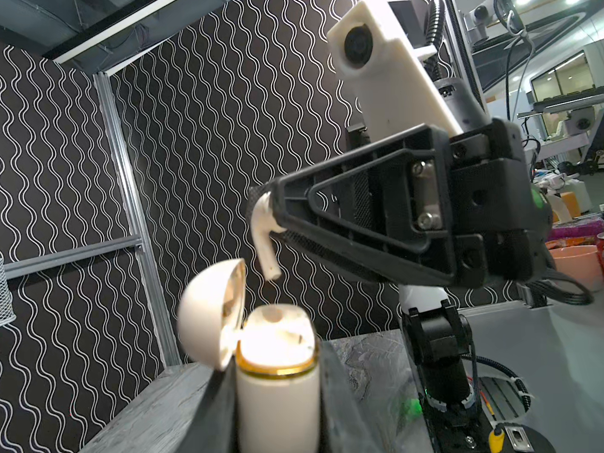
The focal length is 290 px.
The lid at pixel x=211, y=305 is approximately 18 mm in width.
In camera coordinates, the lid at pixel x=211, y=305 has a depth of 75 mm.
